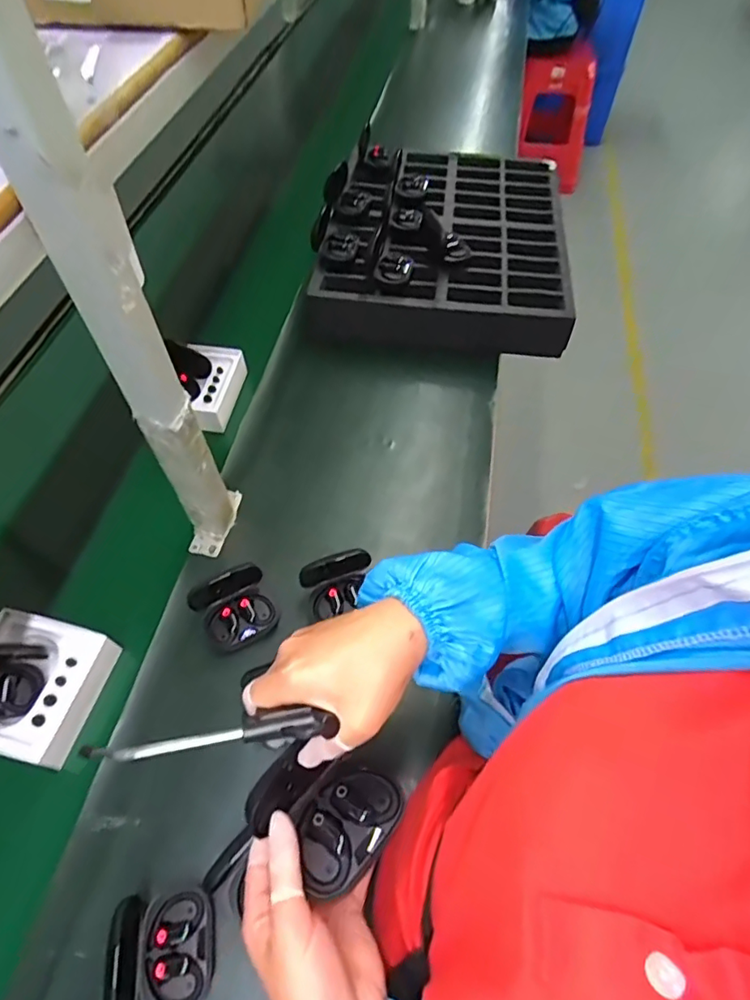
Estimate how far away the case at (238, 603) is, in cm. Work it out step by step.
Endpoints: (188, 607), (262, 571)
True size ≈ 9.4 cm
Size in pixels = sqrt((262 - 188)^2 + (607 - 571)^2) = 82 px
Focal length ≈ 540 px
Depth = focal length * true size / size in pixels = 540 * 9.4 / 82 = 61.9 cm
